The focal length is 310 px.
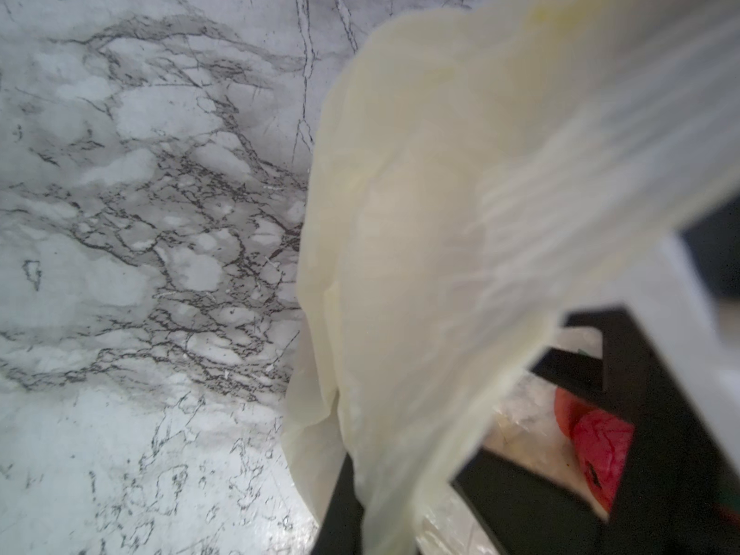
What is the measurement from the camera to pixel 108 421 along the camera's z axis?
0.16 m

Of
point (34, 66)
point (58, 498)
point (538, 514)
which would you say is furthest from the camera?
point (34, 66)

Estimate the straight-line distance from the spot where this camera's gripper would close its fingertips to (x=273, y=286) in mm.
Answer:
118

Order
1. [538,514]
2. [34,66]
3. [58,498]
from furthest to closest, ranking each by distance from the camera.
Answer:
[34,66] > [58,498] > [538,514]

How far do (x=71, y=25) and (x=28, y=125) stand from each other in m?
0.06

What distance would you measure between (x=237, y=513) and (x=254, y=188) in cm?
17.6

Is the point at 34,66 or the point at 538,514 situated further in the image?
the point at 34,66

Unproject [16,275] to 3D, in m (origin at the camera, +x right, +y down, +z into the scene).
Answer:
(-0.185, -0.001, 0.155)

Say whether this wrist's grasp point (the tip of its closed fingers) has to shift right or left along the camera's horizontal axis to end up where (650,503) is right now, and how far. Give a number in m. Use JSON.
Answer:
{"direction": "right", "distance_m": 0.054}

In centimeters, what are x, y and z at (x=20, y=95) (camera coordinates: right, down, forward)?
(-19.2, -9.3, 16.5)

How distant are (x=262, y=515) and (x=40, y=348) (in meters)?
0.14

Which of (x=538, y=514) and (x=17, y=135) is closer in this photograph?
(x=538, y=514)

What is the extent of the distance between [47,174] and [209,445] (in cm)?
16.5

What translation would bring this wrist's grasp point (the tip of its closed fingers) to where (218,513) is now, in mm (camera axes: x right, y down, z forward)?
(-80, 70, 72)

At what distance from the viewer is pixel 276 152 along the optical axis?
0.649 ft

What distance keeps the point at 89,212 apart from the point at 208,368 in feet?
0.34

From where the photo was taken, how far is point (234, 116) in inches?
7.63

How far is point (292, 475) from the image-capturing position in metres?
0.18

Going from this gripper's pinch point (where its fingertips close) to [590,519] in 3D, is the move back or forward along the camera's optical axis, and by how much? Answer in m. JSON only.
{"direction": "back", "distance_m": 0.035}

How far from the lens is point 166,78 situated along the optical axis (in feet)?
0.61

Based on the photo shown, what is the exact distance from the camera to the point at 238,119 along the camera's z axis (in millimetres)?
194

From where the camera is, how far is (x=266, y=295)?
186 millimetres

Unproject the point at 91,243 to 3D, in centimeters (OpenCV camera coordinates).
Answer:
(-15.4, -1.8, 16.6)

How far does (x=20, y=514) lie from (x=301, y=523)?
138 mm

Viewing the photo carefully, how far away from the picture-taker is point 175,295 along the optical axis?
17.3cm

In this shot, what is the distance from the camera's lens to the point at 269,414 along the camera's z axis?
0.585 feet
